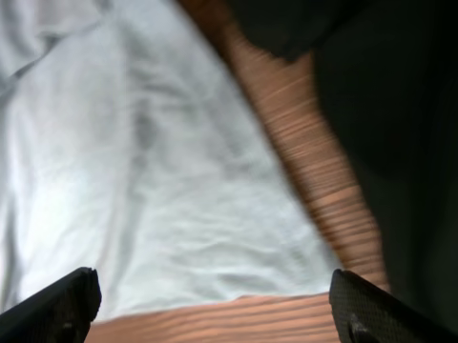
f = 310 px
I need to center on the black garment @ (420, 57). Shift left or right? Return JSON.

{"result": "right"}

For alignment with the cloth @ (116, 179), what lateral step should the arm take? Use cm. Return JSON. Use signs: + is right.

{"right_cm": -6.3}

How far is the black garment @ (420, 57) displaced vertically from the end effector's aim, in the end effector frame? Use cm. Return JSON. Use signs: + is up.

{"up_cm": 6.3}

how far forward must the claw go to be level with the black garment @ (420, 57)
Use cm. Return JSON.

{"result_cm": 3.2}

